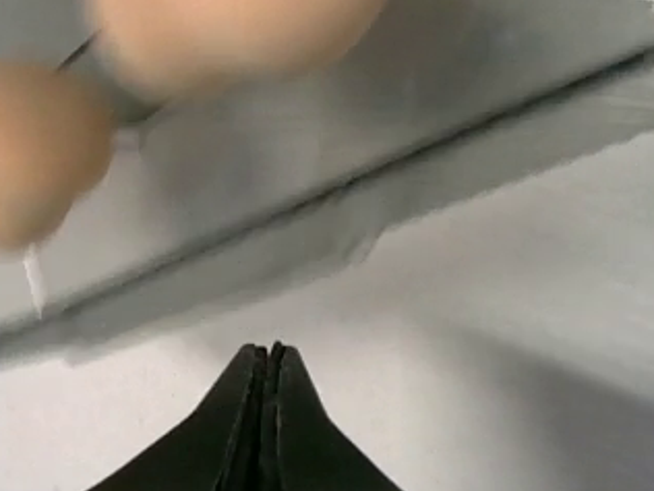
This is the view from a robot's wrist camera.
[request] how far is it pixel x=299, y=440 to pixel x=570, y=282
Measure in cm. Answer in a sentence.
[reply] The Euclidean distance from pixel x=299, y=440 to pixel x=570, y=282 measures 11.6 cm.
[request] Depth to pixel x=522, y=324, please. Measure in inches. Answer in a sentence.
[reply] In this image, the depth of pixel x=522, y=324 is roughly 8.0 in.
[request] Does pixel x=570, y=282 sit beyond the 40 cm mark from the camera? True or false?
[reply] false
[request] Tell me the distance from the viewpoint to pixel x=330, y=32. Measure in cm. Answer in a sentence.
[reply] The estimated depth of pixel x=330, y=32 from the camera is 13.9 cm.
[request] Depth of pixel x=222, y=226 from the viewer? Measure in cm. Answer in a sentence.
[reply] The z-distance from the camera to pixel x=222, y=226 is 26.8 cm.
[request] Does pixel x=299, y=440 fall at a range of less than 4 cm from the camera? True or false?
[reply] false
